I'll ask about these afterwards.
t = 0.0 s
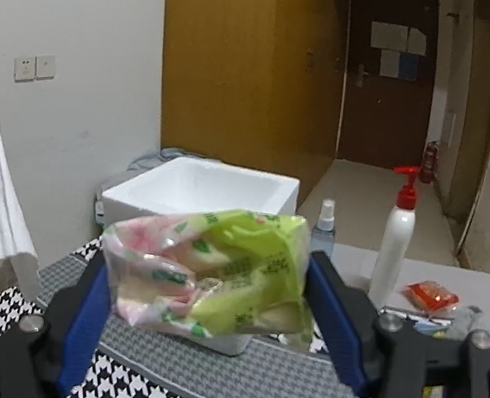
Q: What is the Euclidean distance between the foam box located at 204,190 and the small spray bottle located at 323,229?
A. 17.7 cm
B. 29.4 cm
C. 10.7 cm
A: A. 17.7 cm
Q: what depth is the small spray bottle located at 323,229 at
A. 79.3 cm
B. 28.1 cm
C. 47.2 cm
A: C. 47.2 cm
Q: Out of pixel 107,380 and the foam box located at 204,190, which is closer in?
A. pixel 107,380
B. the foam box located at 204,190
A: A. pixel 107,380
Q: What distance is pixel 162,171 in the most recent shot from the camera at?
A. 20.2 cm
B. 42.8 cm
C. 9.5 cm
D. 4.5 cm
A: B. 42.8 cm
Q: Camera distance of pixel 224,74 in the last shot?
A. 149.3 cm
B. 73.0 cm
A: A. 149.3 cm
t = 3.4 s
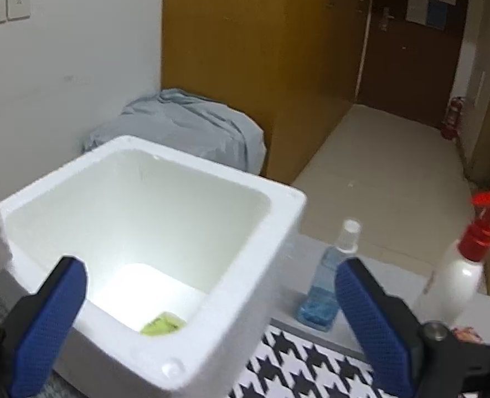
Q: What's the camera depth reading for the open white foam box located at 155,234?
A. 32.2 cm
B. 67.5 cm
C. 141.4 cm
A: A. 32.2 cm
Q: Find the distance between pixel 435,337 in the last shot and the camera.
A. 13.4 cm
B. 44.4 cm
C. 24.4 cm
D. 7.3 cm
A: D. 7.3 cm
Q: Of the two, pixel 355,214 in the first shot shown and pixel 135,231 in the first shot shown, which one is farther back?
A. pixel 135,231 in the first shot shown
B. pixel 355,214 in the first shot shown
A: B. pixel 355,214 in the first shot shown
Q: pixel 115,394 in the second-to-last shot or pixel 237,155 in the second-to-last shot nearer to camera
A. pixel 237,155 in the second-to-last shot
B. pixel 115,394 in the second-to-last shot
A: B. pixel 115,394 in the second-to-last shot
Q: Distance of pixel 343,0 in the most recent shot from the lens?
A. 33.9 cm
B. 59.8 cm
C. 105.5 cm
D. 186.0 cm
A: D. 186.0 cm
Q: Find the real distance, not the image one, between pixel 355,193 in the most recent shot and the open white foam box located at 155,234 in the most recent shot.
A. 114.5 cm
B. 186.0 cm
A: B. 186.0 cm
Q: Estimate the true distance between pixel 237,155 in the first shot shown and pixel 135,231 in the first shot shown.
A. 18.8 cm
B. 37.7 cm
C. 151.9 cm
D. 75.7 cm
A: C. 151.9 cm
